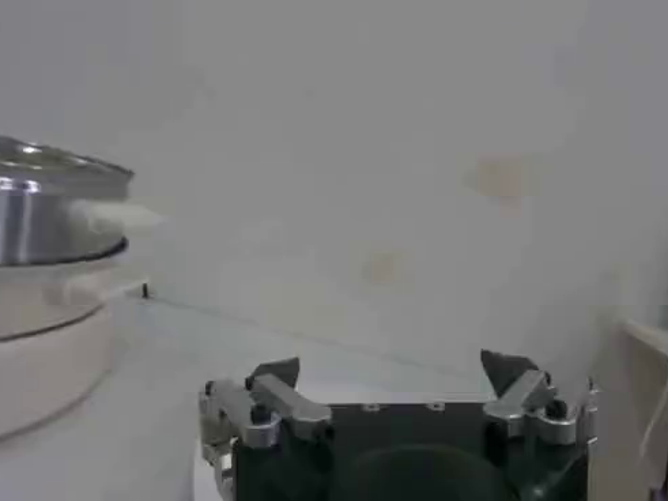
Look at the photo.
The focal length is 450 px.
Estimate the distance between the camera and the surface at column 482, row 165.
25.5 inches

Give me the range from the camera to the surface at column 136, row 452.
15.5 inches

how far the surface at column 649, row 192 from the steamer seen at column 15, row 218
30.0 inches

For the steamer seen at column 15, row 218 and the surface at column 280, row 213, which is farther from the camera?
the surface at column 280, row 213

